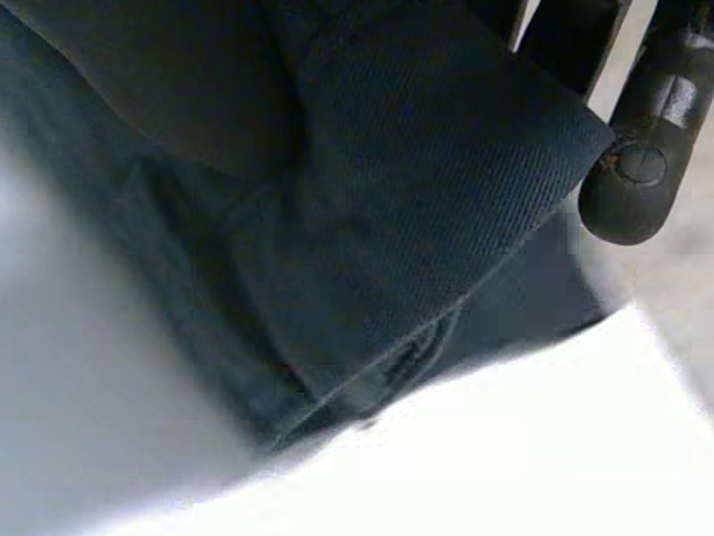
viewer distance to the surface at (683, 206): 538 mm
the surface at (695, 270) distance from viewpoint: 539 mm
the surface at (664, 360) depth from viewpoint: 559 mm
